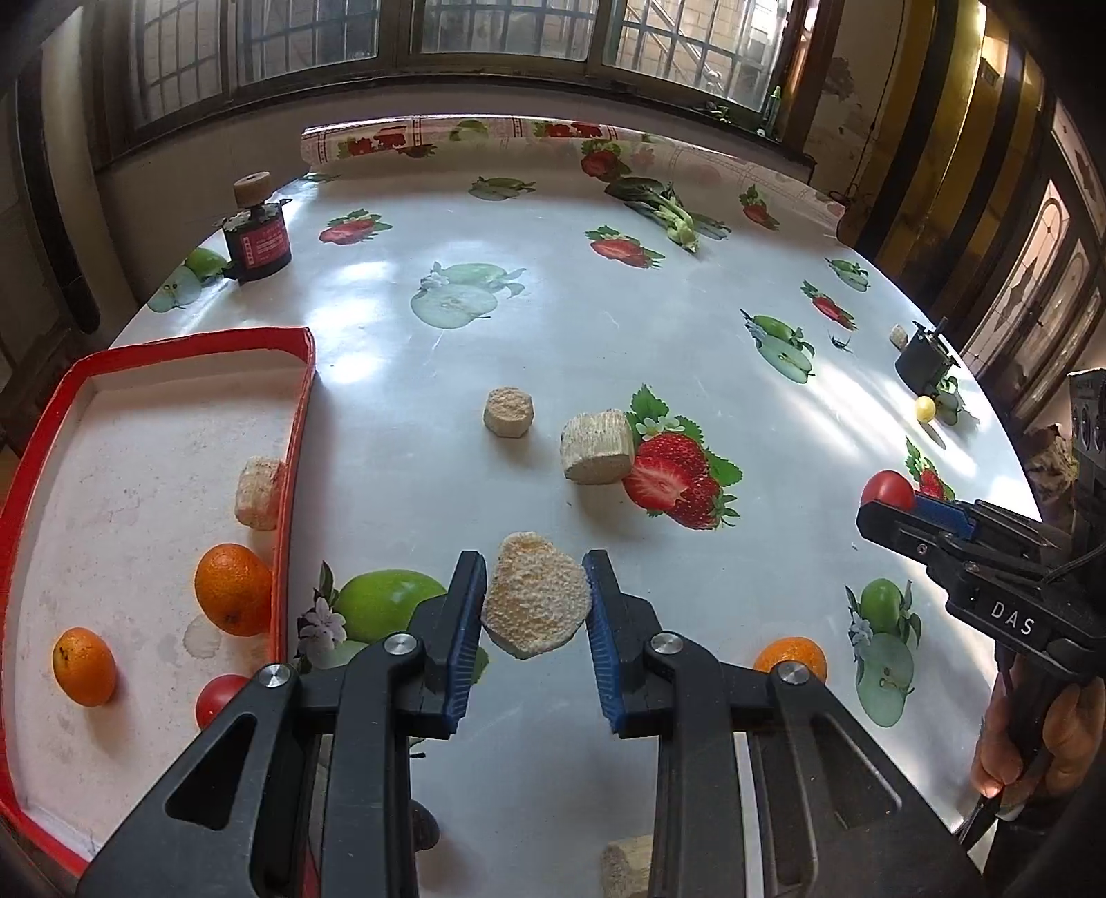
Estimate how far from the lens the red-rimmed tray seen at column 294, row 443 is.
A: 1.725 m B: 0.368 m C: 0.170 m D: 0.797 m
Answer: C
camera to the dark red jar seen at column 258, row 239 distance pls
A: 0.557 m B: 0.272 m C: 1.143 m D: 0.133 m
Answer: B
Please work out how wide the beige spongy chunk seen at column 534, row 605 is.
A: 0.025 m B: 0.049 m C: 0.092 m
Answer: A
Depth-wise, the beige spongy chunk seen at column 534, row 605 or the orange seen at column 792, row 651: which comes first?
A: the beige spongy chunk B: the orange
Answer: A
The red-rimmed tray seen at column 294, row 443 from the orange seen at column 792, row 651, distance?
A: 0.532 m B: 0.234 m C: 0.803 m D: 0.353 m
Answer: B
